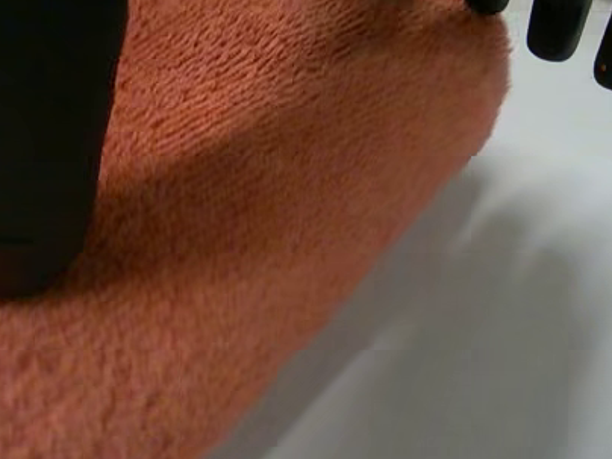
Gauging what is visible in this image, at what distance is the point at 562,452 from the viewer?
136mm

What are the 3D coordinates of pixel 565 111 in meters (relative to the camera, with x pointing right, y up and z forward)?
(0.136, 0.062, 0.300)

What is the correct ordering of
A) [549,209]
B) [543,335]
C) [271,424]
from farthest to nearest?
[549,209], [543,335], [271,424]

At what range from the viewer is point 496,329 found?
0.166 meters

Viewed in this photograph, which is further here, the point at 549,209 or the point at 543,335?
the point at 549,209

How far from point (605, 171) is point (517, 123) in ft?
0.160

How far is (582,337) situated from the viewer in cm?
16.7

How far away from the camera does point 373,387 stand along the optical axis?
0.146 m

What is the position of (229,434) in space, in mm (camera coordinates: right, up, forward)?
(-16, -45, 133)

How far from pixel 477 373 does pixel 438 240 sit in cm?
5.6

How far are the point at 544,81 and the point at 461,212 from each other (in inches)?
6.60

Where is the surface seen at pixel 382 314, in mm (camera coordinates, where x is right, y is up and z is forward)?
(22, -24, 167)

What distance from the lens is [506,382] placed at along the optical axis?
15.1 centimetres

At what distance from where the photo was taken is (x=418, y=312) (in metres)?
0.169

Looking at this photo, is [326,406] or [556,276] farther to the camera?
[556,276]

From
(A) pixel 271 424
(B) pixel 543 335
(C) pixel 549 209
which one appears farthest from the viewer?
(C) pixel 549 209

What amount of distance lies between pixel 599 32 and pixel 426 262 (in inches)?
14.03

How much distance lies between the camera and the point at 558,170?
0.810 feet

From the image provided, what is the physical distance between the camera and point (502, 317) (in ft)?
0.560

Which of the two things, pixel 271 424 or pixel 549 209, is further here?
pixel 549 209

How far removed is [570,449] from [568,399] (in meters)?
0.016

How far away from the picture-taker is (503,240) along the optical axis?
201mm

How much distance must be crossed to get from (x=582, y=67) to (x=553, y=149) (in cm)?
13.5
